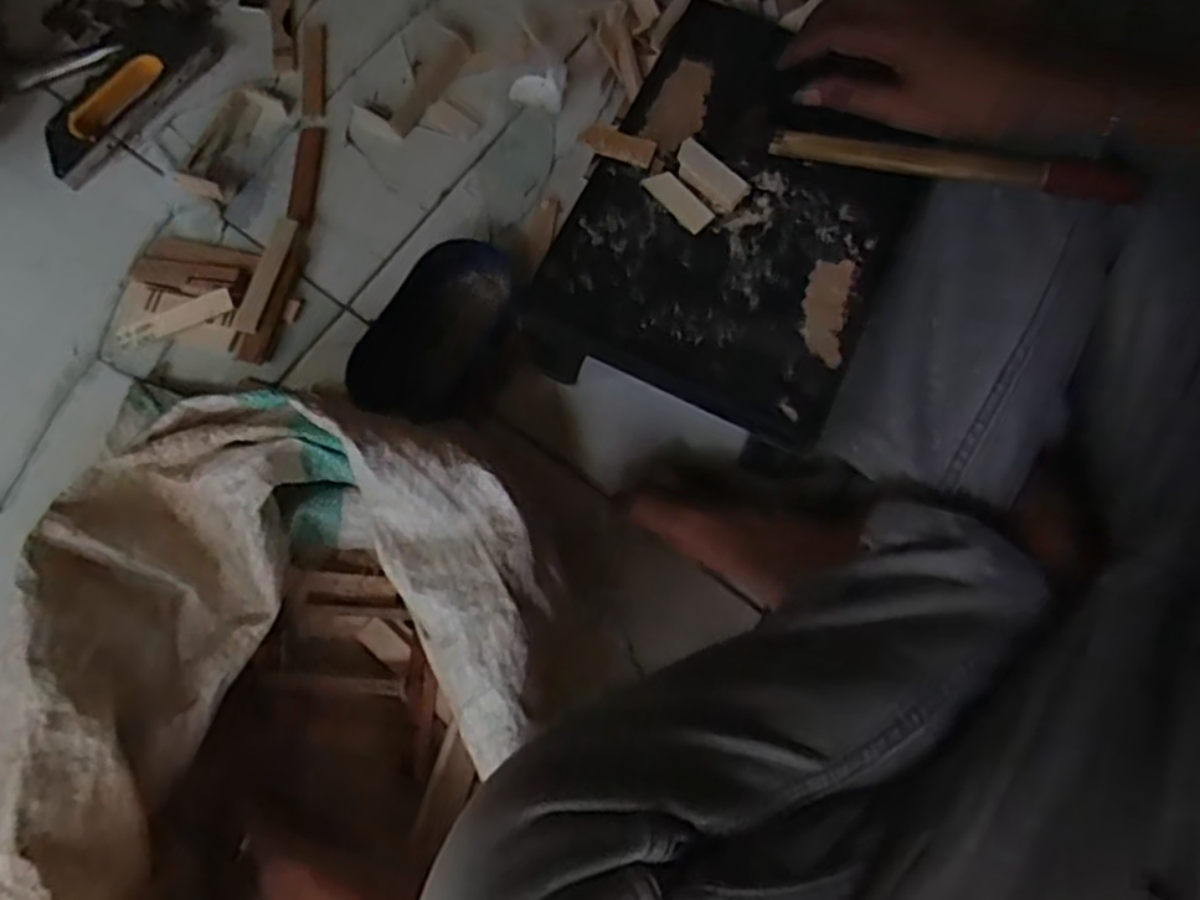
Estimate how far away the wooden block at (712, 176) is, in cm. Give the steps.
Edges: (678, 151), (740, 202)
True size: about 5.4 cm
Size in the image = sqrt((740 - 678)^2 + (202 - 151)^2) = 80 px
Focal length: about 830 px
Distance from the camera = focal length * true size / size in the image = 830 * 5.4 / 80 = 56.0 cm
